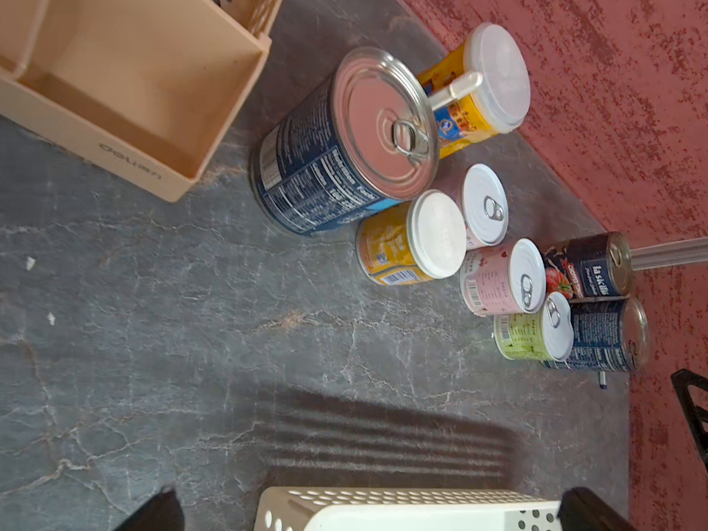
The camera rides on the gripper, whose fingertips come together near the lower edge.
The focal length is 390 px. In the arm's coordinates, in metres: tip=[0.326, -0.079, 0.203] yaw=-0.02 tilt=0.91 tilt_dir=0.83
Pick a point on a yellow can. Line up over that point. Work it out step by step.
Yellow can: at (412, 239)
Where the gripper would land: (167, 419)
Gap right in the picture ≈ 0.144 m
Gap up in the picture ≈ 0.117 m
Picture right, in the arm's axes = (cos(yaw), sin(yaw)) = (cos(-0.02), sin(-0.02)) = (1.000, -0.020)
Picture up, in the arm's axes = (-sin(yaw), cos(yaw)) = (0.020, 1.000)
Move = gap right × picture right + gap up × picture up = 0.144 × (1.000, -0.020) + 0.117 × (0.020, 1.000) = (0.146, 0.114) m
Target = tip + move = (0.326, -0.079) + (0.146, 0.114) = (0.472, 0.035) m
Distance to move = √(0.146² + 0.114²) = 0.185 m
Lined up before the move (within 0.02 m)? 0.185 ≥ 0.02, so no
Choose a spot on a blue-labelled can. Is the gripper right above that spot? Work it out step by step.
Blue-labelled can: at (346, 159)
Where the gripper would land: (167, 419)
Gap right in the picture ≈ 0.053 m
Gap up in the picture ≈ 0.134 m
Picture right, in the arm's axes = (cos(yaw), sin(yaw)) = (cos(-0.02), sin(-0.02)) = (1.000, -0.020)
Picture up, in the arm's axes = (-sin(yaw), cos(yaw)) = (0.020, 1.000)
Move = gap right × picture right + gap up × picture up = 0.053 × (1.000, -0.020) + 0.134 × (0.020, 1.000) = (0.056, 0.133) m
Target = tip + move = (0.326, -0.079) + (0.056, 0.133) = (0.382, 0.054) m
Distance to move = √(0.056² + 0.133²) = 0.144 m
Lined up (within 0.02 m)? 0.144 ≥ 0.02, so no
